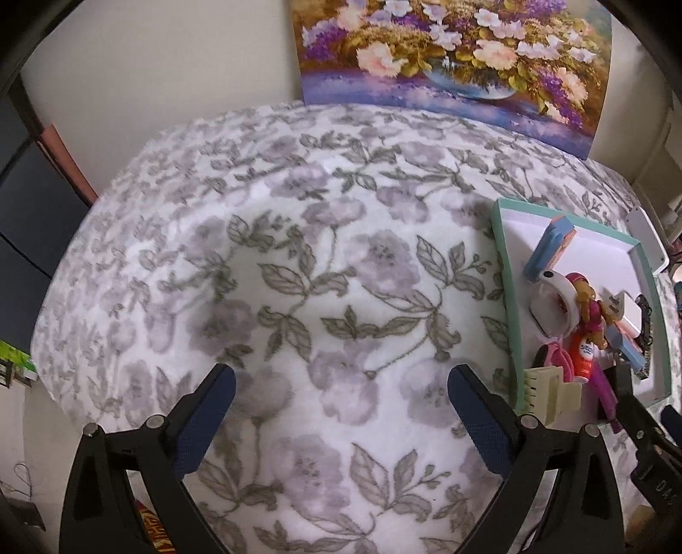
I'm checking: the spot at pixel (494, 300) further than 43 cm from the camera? No.
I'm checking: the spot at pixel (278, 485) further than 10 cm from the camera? Yes.
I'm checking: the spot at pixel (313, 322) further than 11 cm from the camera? Yes.
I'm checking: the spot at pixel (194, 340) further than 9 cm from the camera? Yes.
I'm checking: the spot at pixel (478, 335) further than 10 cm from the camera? Yes.
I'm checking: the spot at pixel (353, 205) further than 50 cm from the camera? No.
